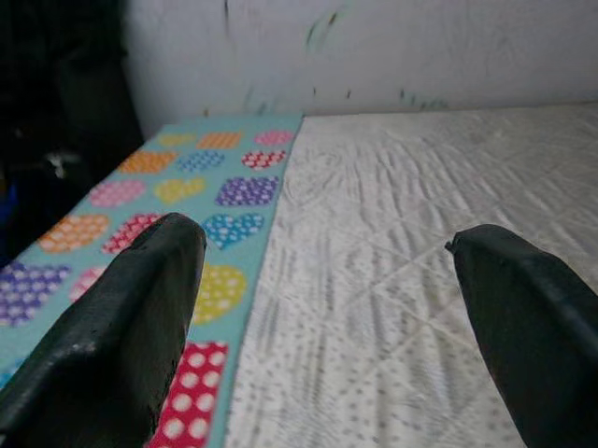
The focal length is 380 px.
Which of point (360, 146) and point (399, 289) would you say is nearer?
point (399, 289)

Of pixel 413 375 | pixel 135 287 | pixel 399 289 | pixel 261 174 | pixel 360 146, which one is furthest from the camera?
pixel 360 146

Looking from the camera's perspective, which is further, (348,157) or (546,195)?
(348,157)

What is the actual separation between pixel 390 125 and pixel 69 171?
1024 mm

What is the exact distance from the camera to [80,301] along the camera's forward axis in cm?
6.2

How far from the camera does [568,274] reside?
7.0cm

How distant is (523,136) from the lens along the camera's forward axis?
1058 millimetres

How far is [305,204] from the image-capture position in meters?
0.82

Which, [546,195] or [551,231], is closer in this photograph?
[551,231]

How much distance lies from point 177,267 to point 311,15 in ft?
4.43

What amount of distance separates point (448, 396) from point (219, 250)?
440mm

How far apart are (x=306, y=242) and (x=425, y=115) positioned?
0.83 meters

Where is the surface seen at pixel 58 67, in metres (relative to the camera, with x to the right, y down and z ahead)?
(-0.641, -0.405, 1.003)

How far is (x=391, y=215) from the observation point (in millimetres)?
749

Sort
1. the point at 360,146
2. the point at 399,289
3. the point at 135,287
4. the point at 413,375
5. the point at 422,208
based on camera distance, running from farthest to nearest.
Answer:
the point at 360,146
the point at 422,208
the point at 399,289
the point at 413,375
the point at 135,287

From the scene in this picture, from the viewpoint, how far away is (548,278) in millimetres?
70

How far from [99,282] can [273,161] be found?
97.7cm

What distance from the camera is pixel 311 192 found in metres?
0.86

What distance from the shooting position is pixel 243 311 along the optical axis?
1.815ft

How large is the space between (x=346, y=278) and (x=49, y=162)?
3.431 feet

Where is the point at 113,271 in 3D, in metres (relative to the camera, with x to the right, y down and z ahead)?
(-0.034, 0.009, 0.068)

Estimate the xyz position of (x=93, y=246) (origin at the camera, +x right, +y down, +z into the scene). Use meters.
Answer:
(-0.402, 0.052, 0.737)

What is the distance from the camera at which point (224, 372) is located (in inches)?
18.24
